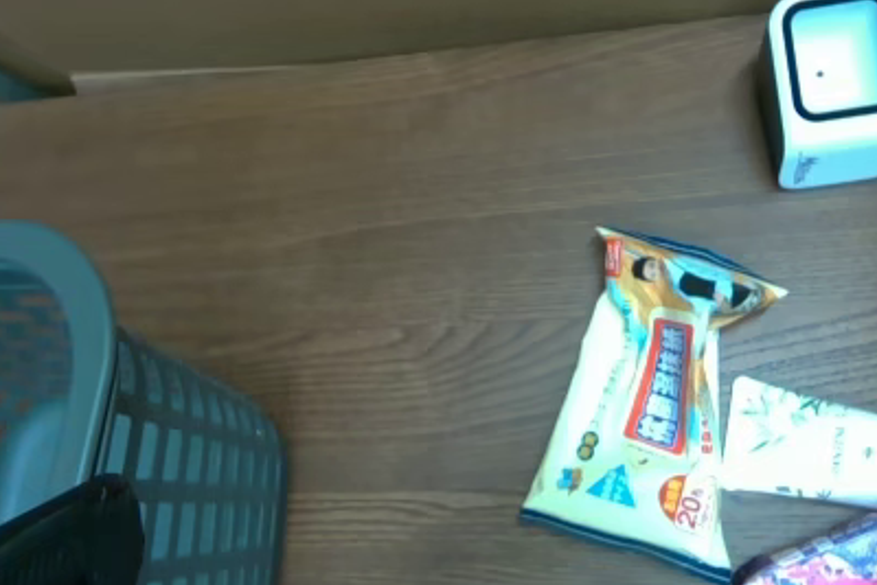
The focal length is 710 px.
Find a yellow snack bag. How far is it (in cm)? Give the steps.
Location: (625, 474)
Opposite edges: (625, 547), (706, 251)
Size in pixels = √((706 - 625)² + (547 - 251)²) = 307 px
True size ≈ 20.8 cm
Depth = focal length × true size / size in pixels = 710 × 20.8 / 307 = 48.1 cm
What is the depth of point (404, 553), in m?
0.507
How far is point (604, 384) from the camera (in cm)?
50.2
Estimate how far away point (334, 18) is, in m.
0.635
